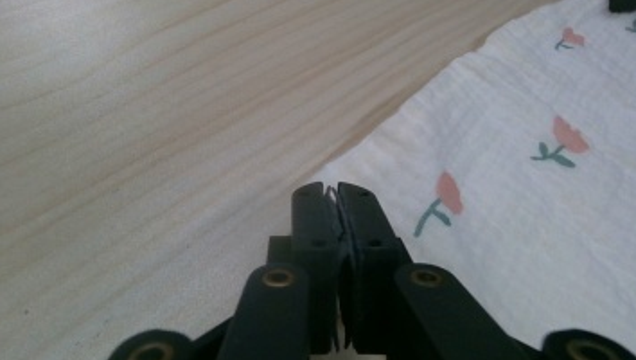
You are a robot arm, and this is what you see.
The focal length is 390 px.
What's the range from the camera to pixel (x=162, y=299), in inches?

approx. 3.7 in

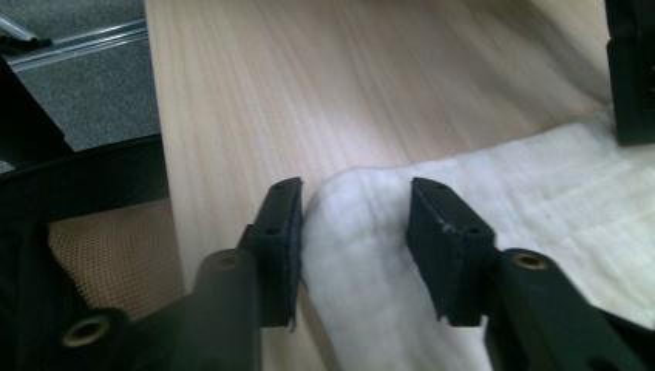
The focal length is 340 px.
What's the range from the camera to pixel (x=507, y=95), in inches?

approx. 5.4 in

